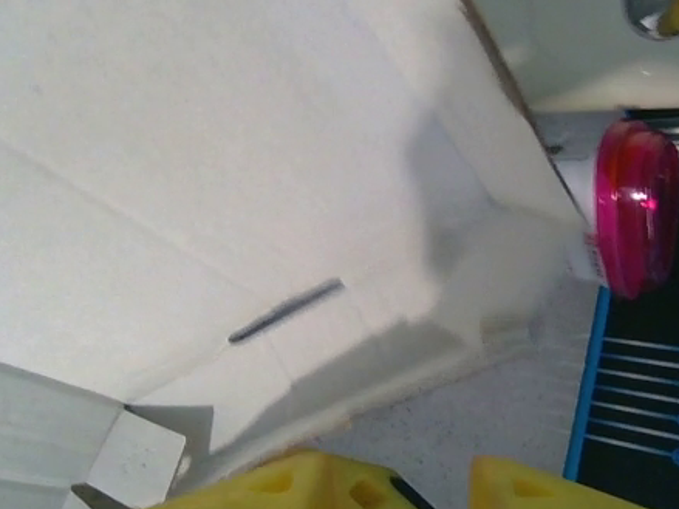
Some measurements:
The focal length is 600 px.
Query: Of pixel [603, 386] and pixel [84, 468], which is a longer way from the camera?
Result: Pixel [603, 386].
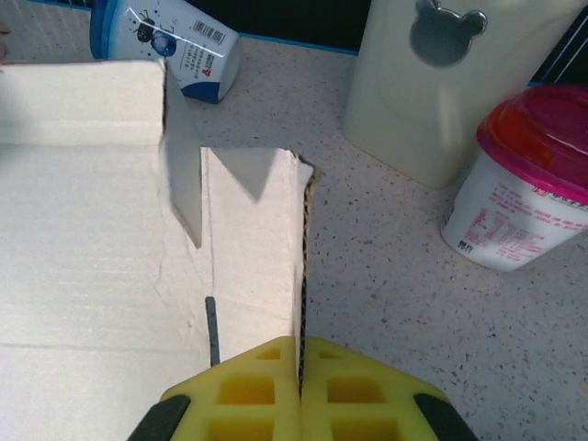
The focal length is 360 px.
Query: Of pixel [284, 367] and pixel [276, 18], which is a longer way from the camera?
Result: Pixel [276, 18].
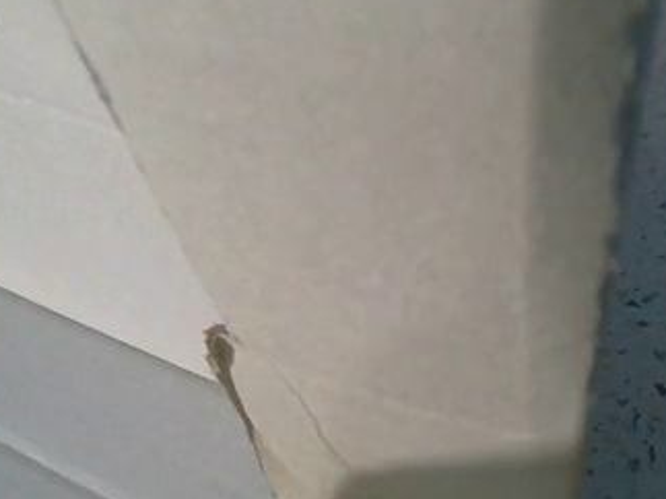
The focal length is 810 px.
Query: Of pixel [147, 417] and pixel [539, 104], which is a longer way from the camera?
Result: Pixel [147, 417].
